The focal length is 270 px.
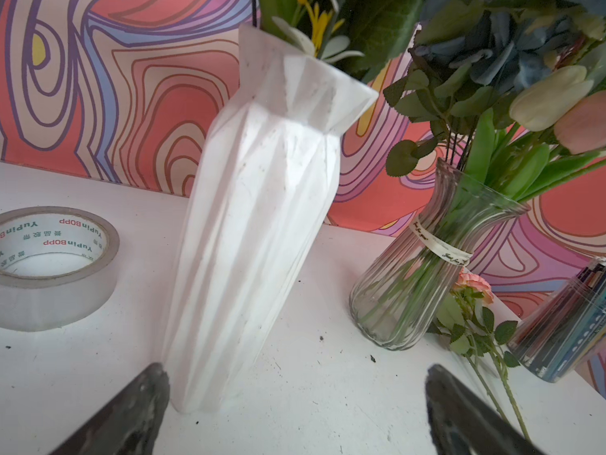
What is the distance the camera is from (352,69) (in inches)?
4.38

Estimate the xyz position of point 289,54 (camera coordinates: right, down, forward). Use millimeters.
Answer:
(-5, -61, 102)

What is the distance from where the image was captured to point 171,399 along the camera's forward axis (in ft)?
0.66

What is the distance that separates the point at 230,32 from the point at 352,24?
33.8 cm

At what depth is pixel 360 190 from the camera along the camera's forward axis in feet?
1.98

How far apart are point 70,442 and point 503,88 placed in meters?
0.32

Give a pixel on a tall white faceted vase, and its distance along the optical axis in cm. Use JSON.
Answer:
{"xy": [258, 238], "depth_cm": 13.4}

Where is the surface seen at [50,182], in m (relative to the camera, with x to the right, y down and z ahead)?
(-0.319, -0.053, 0.328)

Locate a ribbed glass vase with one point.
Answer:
[422, 271]

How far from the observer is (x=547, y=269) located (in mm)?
643

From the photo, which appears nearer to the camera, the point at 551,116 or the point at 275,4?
the point at 275,4

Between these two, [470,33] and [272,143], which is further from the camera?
[470,33]

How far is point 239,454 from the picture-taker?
0.20 m

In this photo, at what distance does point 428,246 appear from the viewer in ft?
0.99

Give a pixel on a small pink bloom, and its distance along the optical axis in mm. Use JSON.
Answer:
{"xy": [475, 285], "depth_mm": 488}

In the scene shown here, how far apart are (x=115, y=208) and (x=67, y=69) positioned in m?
0.17

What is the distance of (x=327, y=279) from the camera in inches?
16.56

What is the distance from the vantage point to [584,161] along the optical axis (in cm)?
24.6

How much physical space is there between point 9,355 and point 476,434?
0.921 feet

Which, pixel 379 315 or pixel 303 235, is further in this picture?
pixel 379 315

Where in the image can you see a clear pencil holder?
(583,323)
